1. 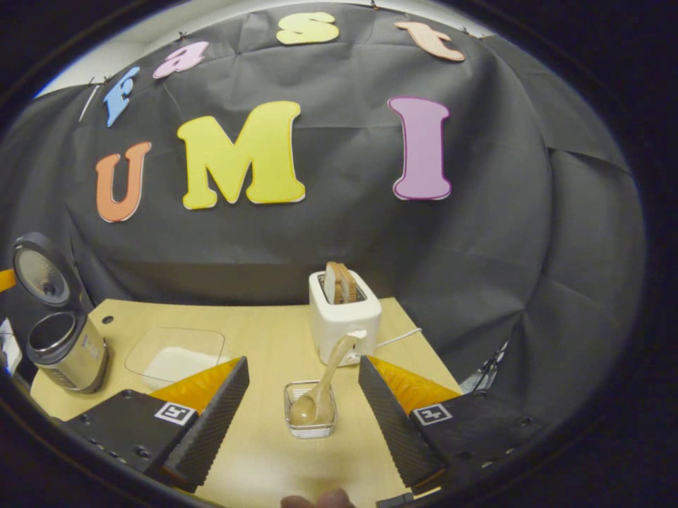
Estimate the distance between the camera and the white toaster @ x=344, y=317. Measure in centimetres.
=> 37.7
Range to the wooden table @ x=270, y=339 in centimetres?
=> 50.4
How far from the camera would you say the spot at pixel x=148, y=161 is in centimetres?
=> 47.5
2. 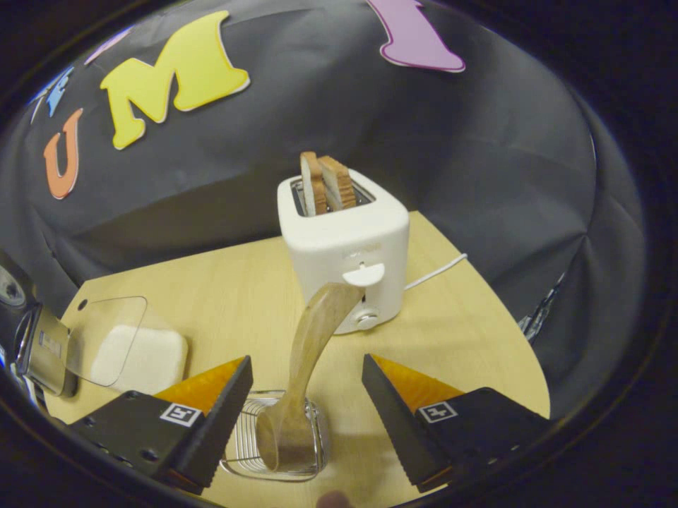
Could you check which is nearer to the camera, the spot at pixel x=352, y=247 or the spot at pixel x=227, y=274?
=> spot at pixel x=352, y=247
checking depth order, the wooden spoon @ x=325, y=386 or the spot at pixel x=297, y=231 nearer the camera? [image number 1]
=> wooden spoon @ x=325, y=386
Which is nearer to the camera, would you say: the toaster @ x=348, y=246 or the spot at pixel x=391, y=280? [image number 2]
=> toaster @ x=348, y=246
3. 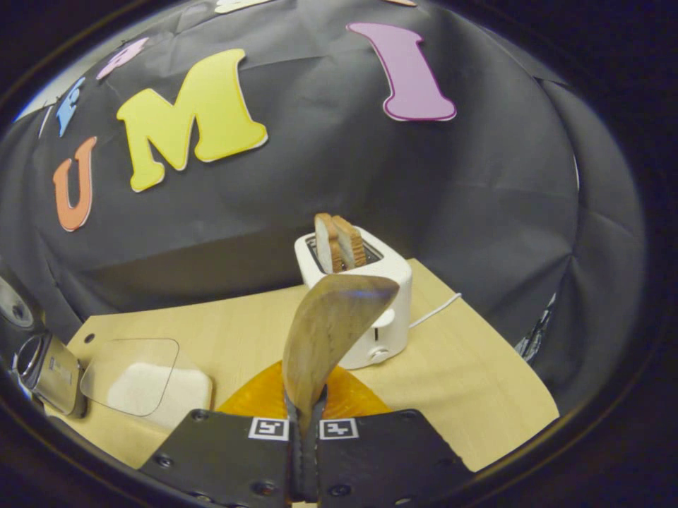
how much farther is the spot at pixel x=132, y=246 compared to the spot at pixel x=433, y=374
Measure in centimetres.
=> 15.3
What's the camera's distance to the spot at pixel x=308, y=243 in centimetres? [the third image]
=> 38.6
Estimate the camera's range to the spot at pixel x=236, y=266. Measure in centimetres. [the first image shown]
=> 57.5
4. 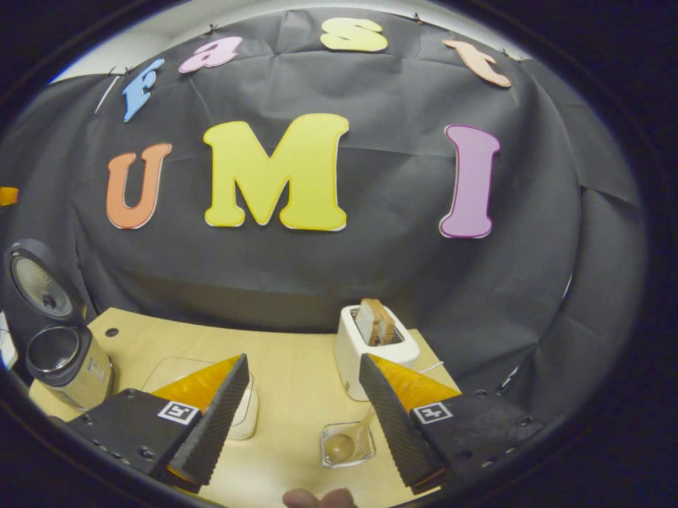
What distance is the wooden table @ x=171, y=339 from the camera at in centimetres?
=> 49.5
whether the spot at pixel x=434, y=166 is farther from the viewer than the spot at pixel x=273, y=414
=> yes
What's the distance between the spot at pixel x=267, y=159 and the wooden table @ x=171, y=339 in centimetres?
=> 61.0
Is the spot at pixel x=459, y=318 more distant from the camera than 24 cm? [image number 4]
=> yes
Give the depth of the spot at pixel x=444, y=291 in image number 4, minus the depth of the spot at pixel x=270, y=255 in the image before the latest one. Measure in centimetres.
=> 9.0
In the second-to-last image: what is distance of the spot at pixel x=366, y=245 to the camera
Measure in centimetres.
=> 30.8
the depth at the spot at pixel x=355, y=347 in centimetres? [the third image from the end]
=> 24.4
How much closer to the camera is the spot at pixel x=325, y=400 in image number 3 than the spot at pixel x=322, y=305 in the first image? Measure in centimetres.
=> 32.0
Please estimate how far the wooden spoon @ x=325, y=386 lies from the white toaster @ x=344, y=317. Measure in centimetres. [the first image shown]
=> 13.8
